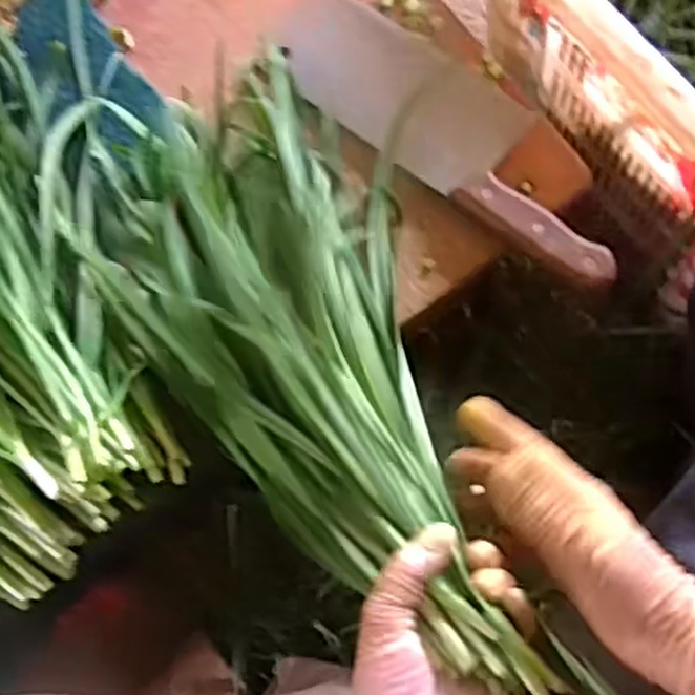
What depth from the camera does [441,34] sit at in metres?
0.607

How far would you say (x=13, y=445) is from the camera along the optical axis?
0.459 meters

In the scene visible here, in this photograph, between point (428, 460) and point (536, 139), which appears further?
point (536, 139)

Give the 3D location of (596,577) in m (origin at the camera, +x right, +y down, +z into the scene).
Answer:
(0.107, 0.099, 0.322)

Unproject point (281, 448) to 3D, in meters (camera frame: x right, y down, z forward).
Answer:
(-0.033, 0.057, 0.445)

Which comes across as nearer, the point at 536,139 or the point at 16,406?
the point at 16,406

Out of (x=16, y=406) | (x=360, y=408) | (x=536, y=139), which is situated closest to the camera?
(x=360, y=408)

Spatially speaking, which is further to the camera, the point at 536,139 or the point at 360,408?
the point at 536,139

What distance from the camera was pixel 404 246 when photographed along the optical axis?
0.562 meters

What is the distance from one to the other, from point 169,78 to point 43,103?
87mm

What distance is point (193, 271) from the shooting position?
0.545 meters

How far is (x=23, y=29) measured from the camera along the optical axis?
2.124 ft

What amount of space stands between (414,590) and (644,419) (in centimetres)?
51.6

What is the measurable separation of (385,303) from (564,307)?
38.3 cm

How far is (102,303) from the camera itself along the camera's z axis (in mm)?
538

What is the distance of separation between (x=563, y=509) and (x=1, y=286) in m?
0.347

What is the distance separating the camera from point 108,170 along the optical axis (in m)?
0.588

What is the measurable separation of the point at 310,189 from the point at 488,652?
321 mm

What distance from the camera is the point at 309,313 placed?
17.97 inches

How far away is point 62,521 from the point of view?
506 mm

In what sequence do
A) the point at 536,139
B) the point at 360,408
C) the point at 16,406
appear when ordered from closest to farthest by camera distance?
1. the point at 360,408
2. the point at 16,406
3. the point at 536,139

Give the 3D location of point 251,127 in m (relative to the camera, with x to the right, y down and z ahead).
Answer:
(-0.062, -0.153, 0.594)

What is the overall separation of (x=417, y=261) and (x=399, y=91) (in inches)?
4.90
